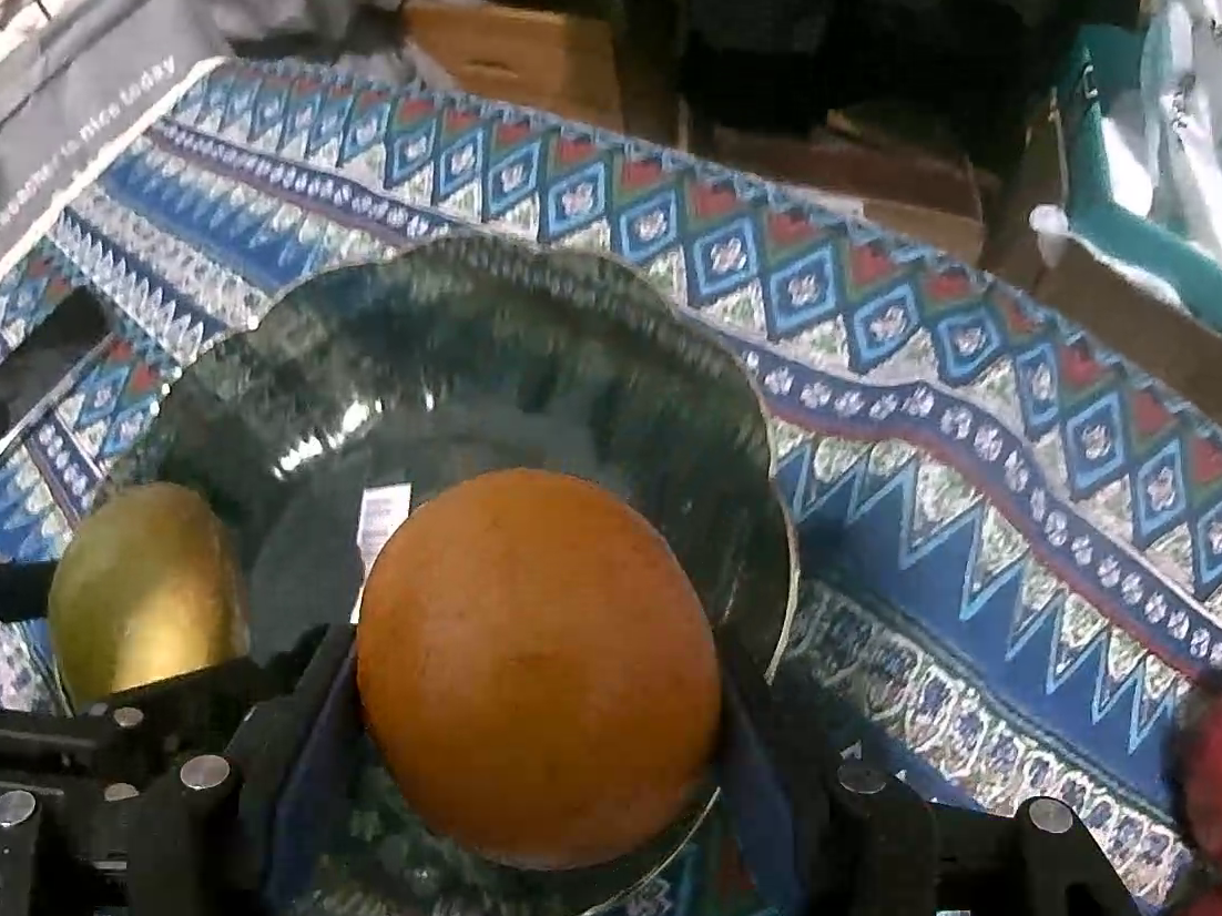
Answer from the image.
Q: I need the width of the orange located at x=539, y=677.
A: Approximately 54 mm
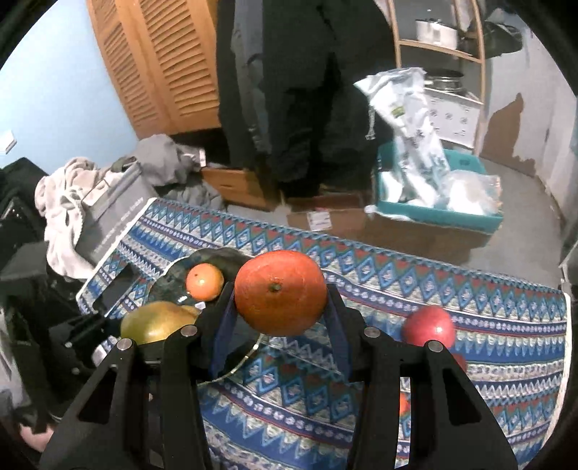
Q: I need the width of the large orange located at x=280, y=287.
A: Approximately 43 mm
